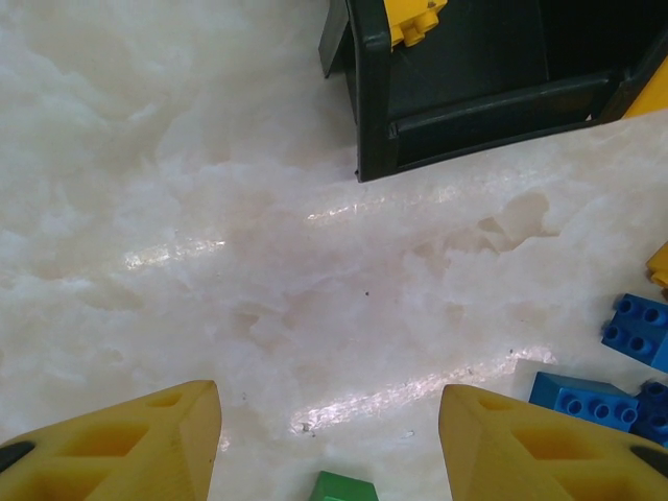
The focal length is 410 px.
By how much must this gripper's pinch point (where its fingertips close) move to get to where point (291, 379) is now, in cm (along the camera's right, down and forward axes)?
(-1.9, 3.1, 11.9)

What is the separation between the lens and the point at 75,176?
0.187 meters

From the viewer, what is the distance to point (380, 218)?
20.6cm

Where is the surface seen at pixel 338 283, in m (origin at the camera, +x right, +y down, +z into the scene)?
(0.006, 0.015, 0.208)

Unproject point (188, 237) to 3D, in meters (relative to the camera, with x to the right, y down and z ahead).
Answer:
(-0.066, -0.008, 0.196)

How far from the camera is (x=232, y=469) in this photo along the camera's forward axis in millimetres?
216

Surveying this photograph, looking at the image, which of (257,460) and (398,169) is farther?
(257,460)

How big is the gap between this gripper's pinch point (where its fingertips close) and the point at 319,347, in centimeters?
11.9

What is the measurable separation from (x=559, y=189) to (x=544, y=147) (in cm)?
2.4

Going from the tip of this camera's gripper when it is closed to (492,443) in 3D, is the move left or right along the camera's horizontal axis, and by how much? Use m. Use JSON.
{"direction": "right", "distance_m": 0.026}

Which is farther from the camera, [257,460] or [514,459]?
[257,460]

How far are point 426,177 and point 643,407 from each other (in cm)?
18.1

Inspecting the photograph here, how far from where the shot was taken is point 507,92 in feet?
0.526

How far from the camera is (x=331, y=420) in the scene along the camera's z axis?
0.716ft

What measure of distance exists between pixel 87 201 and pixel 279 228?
8.9 cm

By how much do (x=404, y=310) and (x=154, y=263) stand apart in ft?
0.415

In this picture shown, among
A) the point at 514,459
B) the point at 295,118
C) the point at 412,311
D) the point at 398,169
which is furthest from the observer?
the point at 412,311

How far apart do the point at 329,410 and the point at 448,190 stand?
0.427 ft

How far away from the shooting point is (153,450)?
0.063m

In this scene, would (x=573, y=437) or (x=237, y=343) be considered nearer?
(x=573, y=437)

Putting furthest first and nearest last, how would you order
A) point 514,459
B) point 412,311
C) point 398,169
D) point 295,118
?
point 412,311 > point 295,118 > point 398,169 > point 514,459

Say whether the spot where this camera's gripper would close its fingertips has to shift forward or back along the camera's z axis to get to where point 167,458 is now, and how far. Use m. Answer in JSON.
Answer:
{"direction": "back", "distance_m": 0.027}

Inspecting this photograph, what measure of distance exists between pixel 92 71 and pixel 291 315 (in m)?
0.145

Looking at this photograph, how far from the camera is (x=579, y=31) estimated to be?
0.178 m

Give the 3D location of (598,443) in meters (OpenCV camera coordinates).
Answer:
(0.044, 0.030, 0.065)

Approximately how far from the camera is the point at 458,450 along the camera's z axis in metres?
0.083

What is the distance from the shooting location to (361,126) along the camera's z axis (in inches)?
5.74
